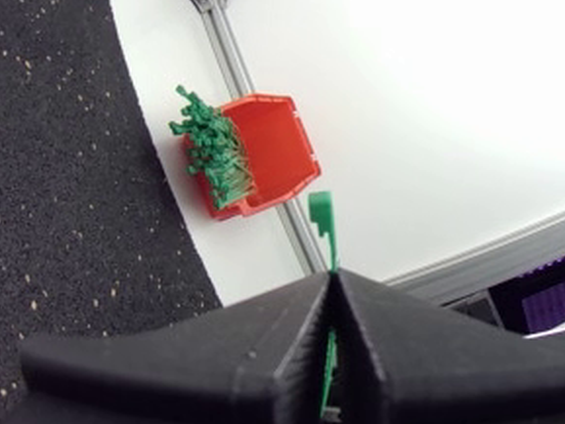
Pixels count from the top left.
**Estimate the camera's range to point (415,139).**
80.7 centimeters

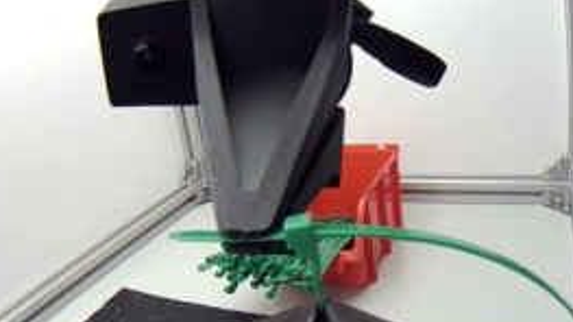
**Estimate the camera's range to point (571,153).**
67.0 centimeters

